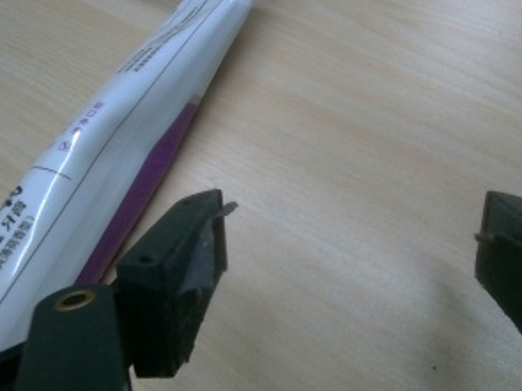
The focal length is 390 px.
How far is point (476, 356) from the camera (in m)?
0.113
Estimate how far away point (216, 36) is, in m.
0.146
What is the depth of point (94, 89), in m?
0.166
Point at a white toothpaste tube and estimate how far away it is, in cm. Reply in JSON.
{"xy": [45, 248], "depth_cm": 10.1}
